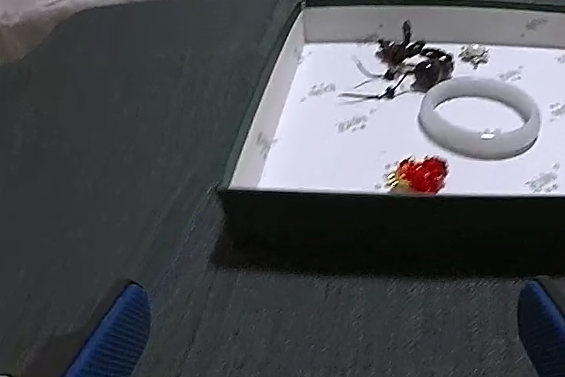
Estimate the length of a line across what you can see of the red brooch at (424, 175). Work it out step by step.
Real size ≈ 2.7 cm
Endpoints: (387, 175), (446, 175)
Size in the image = 446 - 387 = 59 px
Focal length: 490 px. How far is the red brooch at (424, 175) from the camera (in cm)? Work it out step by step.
Distance from the camera = focal length * real size / size in the image = 490 * 2.7 / 59 = 22.4 cm
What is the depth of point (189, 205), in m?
0.231
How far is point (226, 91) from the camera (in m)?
0.318
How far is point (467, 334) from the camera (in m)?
0.167
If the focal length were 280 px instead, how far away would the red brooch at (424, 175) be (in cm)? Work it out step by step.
Distance from the camera = focal length * real size / size in the image = 280 * 2.7 / 59 = 12.8 cm
